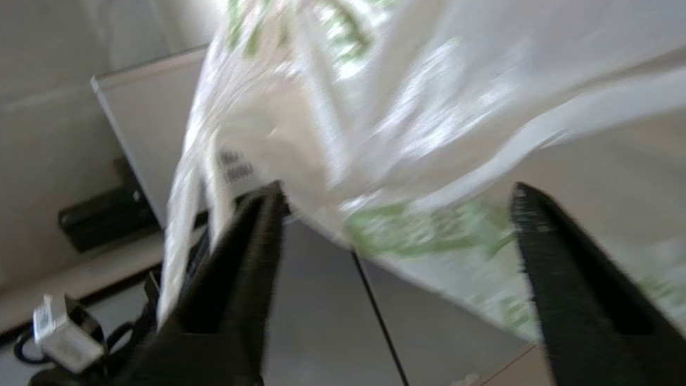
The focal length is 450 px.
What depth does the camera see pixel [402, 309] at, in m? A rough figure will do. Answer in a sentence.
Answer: Pixel [402, 309] is at a depth of 1.04 m.
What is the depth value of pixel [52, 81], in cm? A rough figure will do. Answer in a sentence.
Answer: Measured from the camera, pixel [52, 81] is 116 cm away.
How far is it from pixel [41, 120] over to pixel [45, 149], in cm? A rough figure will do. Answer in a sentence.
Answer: The segment joining pixel [41, 120] and pixel [45, 149] has a length of 7 cm.
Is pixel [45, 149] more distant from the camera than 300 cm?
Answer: Nope.
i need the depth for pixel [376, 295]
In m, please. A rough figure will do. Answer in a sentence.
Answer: Looking through the camera, pixel [376, 295] is about 1.01 m away.
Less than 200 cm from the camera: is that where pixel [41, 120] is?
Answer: Yep.
